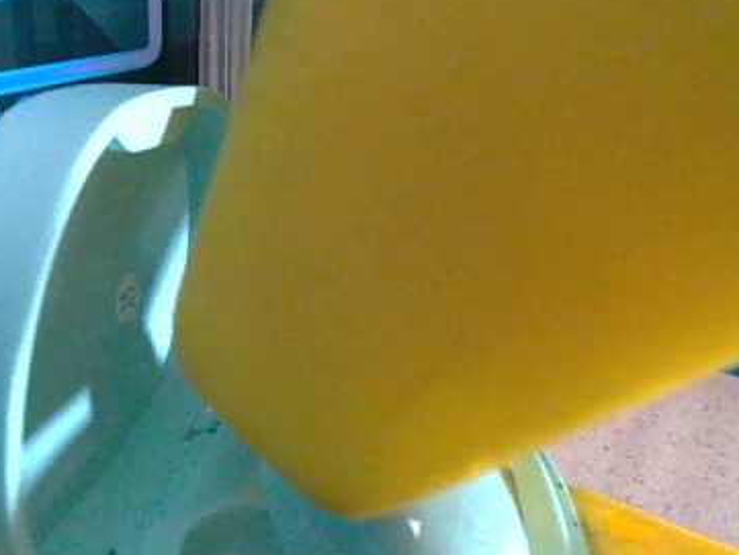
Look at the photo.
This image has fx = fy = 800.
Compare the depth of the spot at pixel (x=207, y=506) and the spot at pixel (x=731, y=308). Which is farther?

The spot at pixel (x=207, y=506).

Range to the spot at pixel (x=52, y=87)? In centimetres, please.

65.5 centimeters.

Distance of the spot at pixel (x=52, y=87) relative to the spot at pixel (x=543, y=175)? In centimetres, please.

69.7 centimeters.

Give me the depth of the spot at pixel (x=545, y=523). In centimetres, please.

7.0 centimeters.

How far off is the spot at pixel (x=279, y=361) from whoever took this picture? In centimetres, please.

4.0 centimeters.

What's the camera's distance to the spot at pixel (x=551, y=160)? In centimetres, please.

3.2 centimeters.

